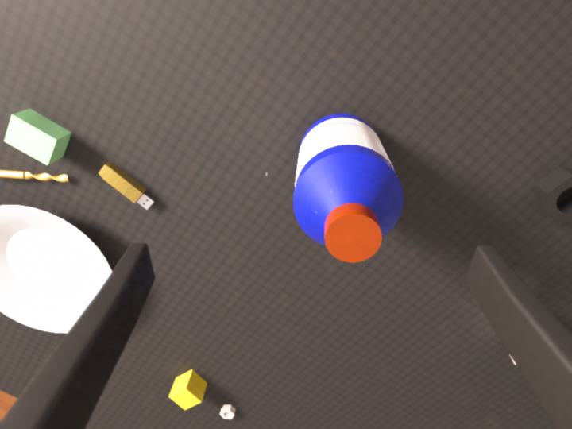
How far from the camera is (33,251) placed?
397mm

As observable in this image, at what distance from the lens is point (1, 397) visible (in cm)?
61.4

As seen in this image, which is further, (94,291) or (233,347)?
(233,347)

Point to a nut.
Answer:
(227, 411)

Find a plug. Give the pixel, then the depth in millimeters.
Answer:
(125,185), 347 millimeters

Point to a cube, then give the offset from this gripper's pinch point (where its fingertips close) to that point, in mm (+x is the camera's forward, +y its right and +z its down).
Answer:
(188,389), offset (319, -121, 186)

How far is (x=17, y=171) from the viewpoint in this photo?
0.355 meters

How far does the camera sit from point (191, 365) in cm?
46.4

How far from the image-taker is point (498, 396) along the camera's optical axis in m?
0.450

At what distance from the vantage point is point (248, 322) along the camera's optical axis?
42.5 cm

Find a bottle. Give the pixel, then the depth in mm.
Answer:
[345, 187], 217 mm

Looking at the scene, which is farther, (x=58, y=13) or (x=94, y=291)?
(x=94, y=291)

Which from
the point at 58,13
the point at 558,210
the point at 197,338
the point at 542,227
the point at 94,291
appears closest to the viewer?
the point at 58,13

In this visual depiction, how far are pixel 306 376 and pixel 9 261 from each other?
0.349 meters

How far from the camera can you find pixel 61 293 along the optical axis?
1.379 feet

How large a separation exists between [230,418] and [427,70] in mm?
455

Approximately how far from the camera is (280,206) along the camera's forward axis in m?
0.357

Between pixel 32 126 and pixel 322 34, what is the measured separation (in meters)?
0.244

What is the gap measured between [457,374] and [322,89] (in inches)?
13.90

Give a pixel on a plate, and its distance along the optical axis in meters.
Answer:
(46, 268), 0.406 meters

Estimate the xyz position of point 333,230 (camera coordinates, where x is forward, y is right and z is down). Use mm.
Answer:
(203, 25, 9)

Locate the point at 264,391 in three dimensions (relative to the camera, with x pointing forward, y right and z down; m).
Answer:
(0.476, -0.027, 0.218)

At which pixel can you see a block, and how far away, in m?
[37, 136], 0.318 m
